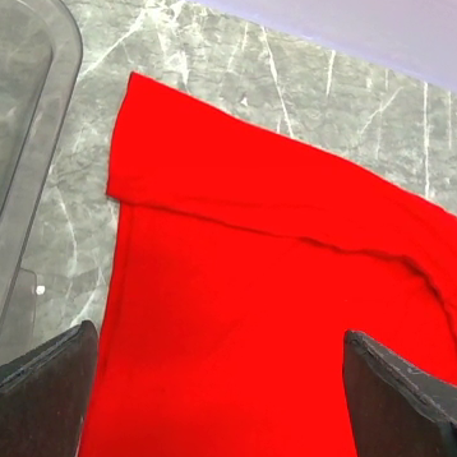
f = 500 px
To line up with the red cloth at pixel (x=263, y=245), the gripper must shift right.
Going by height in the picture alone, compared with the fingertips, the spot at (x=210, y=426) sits lower.
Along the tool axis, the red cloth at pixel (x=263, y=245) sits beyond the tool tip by 0.210 metres.
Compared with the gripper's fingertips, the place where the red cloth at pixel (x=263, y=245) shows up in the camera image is higher.
